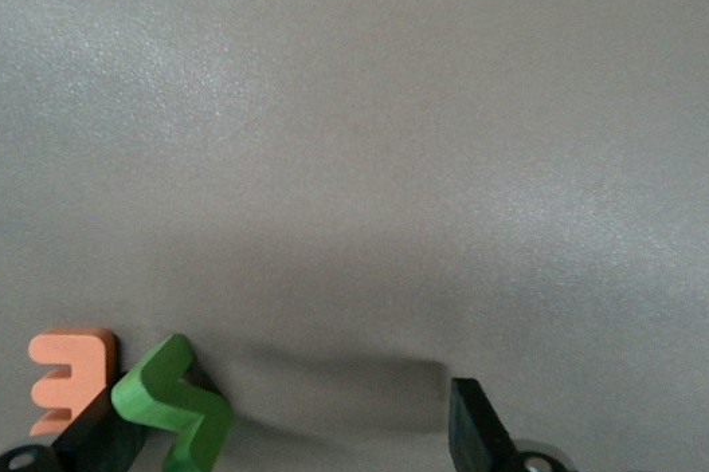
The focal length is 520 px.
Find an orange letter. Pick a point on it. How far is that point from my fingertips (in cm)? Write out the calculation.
Where the fingertips would meet: pixel (297, 402), depth ≈ 16.4 cm
Orange letter: pixel (65, 390), depth ≈ 14.3 cm
Ahead = object depth - fingertip depth = 14.3 - 16.4 = -2.1 cm
Right of the fingertips ≈ -6.3 cm
Down from the fingertips ≈ -1.1 cm
Total distance = √(ahead² + right² + down²) = √((-2.1)² + (-6.3)² + (-1.1)²) = 6.7 cm
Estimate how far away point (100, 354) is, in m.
0.143
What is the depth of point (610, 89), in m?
0.150
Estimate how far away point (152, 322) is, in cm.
14.7
